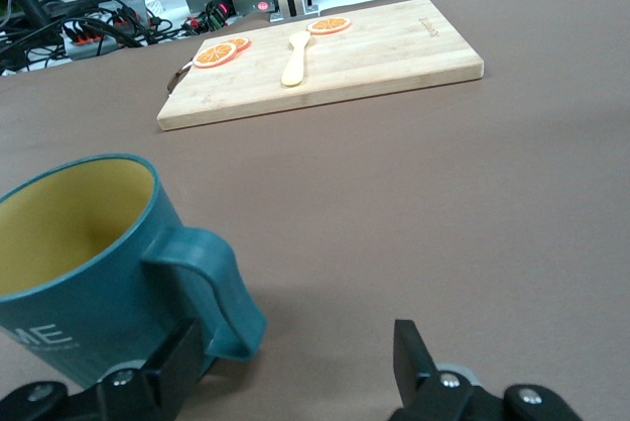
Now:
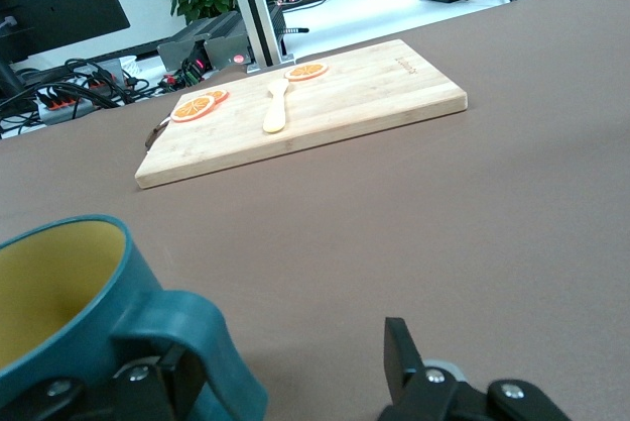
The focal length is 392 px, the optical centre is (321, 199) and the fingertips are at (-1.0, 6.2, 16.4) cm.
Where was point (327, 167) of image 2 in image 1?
[339, 123]
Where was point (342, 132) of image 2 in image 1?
[357, 91]
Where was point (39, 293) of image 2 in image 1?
[76, 218]
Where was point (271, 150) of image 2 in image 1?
[287, 103]
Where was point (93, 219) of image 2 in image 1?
[125, 156]
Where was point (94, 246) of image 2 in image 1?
[125, 182]
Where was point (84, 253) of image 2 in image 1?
[115, 186]
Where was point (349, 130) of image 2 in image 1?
[364, 90]
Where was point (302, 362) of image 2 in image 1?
[303, 300]
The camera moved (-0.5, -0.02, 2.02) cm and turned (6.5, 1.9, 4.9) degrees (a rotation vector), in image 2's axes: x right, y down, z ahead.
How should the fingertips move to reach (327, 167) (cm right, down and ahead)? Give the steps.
Match in image 1: (339, 123)
Lens distortion: small
With the camera's turn undone = (339, 123) rotated by (-6.5, -1.9, -4.9) degrees = (321, 168)
Shift in x = 321 - 327 = -6 px, too small to triangulate
Estimated depth ≈ 34.5 cm
Right of the camera = (x - centre x) × depth / focal length = (327 - 321) × 34.5 / 392 = 0.5 cm
Down from the camera = (y - centre y) × depth / focal length = (167 - 199) × 34.5 / 392 = -2.8 cm
Offset = (right, down, depth) - fingertips = (0.5, -2.8, 34.5) - (-1.0, 6.2, 16.4) = (1.5, -9.0, 18.1) cm
Would closing now pinch that exact spot? no
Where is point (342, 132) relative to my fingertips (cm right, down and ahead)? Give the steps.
Match in image 1: (357, 91)
Lens distortion: small
With the camera's turn undone = (357, 91) rotated by (-6.5, -1.9, -4.9) degrees = (336, 136)
Shift in x = 336 - 342 = -6 px, too small to triangulate
Estimated depth ≈ 37.3 cm
Right of the camera = (x - centre x) × depth / focal length = (342 - 321) × 37.3 / 392 = 2.0 cm
Down from the camera = (y - centre y) × depth / focal length = (132 - 199) × 37.3 / 392 = -6.4 cm
Offset = (right, down, depth) - fingertips = (2.0, -6.4, 37.3) - (-1.0, 6.2, 16.4) = (3.0, -12.6, 20.9) cm
Would closing now pinch that exact spot? no
